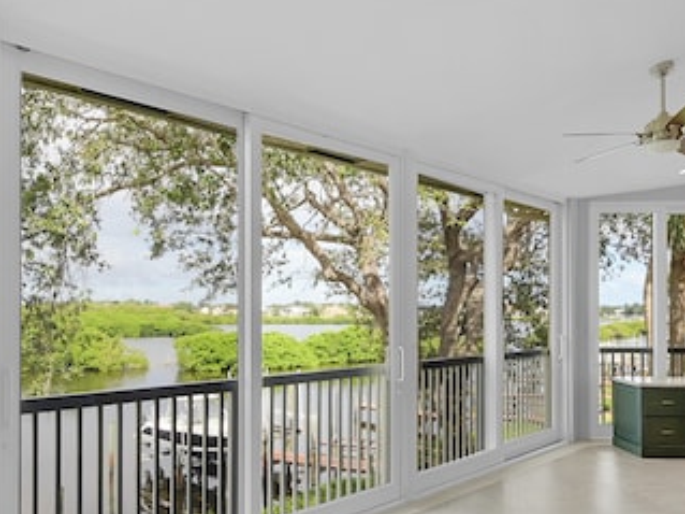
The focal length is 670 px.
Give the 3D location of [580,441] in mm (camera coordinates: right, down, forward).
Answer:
(2430, 1908, 6867)

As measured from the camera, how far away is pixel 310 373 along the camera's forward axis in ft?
13.6

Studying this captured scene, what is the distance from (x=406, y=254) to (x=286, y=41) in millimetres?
1995

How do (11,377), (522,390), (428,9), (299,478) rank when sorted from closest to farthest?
(11,377) → (428,9) → (299,478) → (522,390)

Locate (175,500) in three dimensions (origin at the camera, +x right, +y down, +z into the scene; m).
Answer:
(-0.87, 1.26, 3.33)

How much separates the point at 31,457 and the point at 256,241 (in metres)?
1.56

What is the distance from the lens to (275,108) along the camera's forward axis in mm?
3748

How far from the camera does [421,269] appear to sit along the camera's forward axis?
509 cm

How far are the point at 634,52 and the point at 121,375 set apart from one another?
10.6 feet

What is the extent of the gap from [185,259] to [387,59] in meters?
1.43

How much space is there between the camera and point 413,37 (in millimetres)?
3294

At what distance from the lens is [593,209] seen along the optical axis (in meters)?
7.06

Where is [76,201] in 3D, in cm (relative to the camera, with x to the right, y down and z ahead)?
(-120, -25, 296)

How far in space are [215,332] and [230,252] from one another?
1.42 feet

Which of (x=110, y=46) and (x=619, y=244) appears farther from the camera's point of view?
(x=619, y=244)

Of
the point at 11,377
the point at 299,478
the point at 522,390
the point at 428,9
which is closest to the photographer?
the point at 11,377

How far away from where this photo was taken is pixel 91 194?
3017 millimetres

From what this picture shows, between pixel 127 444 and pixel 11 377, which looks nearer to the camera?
pixel 11 377

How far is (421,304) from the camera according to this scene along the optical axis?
508cm

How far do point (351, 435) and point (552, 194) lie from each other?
11.8 feet

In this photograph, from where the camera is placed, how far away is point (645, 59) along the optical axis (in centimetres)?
397

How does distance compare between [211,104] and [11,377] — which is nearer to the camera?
[11,377]

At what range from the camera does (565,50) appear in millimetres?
3681
